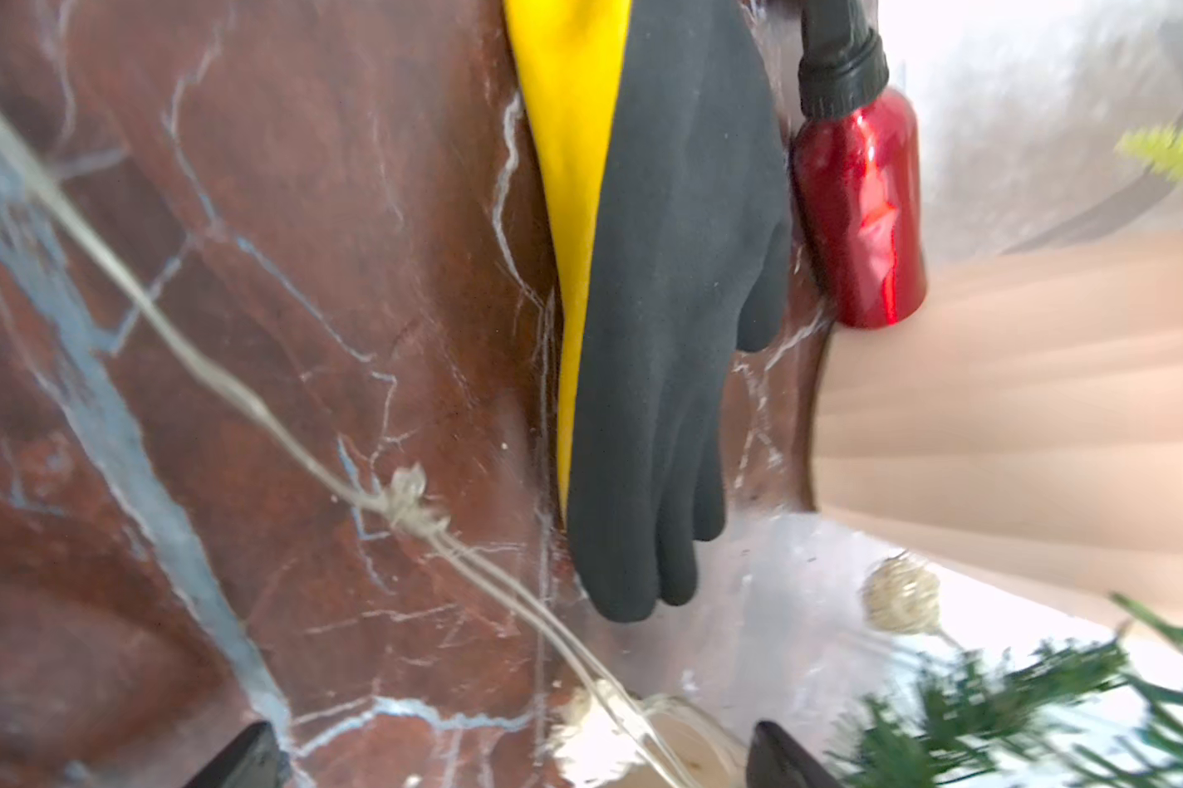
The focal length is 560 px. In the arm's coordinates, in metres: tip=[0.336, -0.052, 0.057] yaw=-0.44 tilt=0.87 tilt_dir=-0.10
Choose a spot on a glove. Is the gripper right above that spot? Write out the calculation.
Glove: pixel (652, 117)
Going straight down, the gripper lands at: (362, 643)
Gap right in the image ≈ 0.055 m
Gap up in the image ≈ 0.106 m
Image right, in the arm's axes = (cos(yaw), sin(yaw)) = (cos(-0.44), sin(-0.44)) = (0.905, -0.426)
Image up, in the arm's axes = (-sin(yaw), cos(yaw)) = (0.426, 0.905)
Move = gap right · image right + gap up · image up = 0.055 · (0.905, -0.426) + 0.106 · (0.426, 0.905) = (0.095, 0.073) m
Target = tip + move = (0.336, -0.052) + (0.095, 0.073) = (0.431, 0.021) m
Distance to move = √(0.095² + 0.073²) = 0.120 m
Lined up (within 0.02 m)? 0.120 ≥ 0.02, so no
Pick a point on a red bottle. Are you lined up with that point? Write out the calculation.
Red bottle: pixel (857, 166)
Going straight down, the gripper lands at: (362, 643)
Gap right in the image ≈ 0.232 m
Gap up in the image ≈ 0.123 m
Image right, in the arm's axes = (cos(yaw), sin(yaw)) = (cos(-0.44), sin(-0.44)) = (0.905, -0.426)
Image up, in the arm's axes = (-sin(yaw), cos(yaw)) = (0.426, 0.905)
Move = gap right · image right + gap up · image up = 0.232 · (0.905, -0.426) + 0.123 · (0.426, 0.905) = (0.262, 0.012) m
Target = tip + move = (0.336, -0.052) + (0.262, 0.012) = (0.598, -0.040) m
Distance to move = √(0.262² + 0.012²) = 0.262 m
Lined up (within 0.02 m)? 0.262 ≥ 0.02, so no
